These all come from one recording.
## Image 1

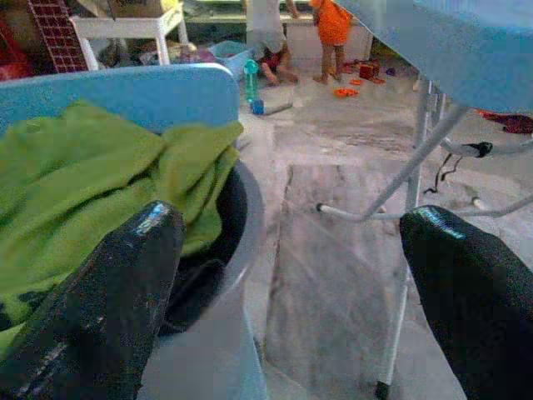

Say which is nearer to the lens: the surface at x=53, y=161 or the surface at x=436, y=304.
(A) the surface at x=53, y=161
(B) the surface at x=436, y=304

B

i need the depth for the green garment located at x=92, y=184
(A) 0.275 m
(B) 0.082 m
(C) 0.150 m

A

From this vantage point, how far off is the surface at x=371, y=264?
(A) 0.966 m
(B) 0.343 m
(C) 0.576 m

A

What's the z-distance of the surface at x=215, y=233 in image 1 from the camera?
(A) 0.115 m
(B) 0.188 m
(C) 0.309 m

C

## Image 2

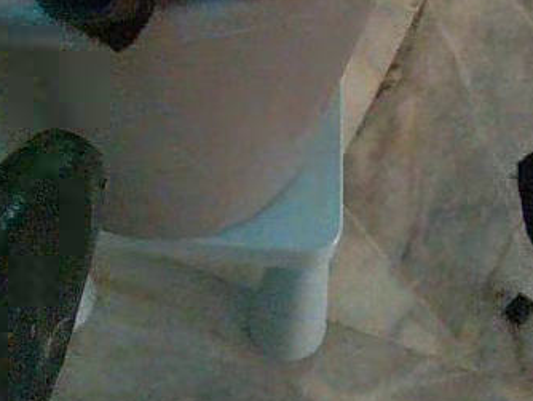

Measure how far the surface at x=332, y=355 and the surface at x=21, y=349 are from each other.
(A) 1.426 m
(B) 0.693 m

B

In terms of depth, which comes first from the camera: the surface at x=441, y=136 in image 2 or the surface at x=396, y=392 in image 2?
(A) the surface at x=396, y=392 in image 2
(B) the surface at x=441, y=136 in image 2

A

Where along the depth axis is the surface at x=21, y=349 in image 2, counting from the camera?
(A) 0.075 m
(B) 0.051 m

A

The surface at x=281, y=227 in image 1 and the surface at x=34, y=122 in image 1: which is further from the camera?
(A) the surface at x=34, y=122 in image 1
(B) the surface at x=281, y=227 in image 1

B

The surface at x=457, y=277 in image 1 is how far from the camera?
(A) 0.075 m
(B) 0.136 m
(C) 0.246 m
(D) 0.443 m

A

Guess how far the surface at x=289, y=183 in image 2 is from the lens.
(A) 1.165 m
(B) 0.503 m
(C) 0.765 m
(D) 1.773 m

B

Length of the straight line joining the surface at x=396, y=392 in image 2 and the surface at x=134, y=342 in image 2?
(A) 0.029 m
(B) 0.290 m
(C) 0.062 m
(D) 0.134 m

B

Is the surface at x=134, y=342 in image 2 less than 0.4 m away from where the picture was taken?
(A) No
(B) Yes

A

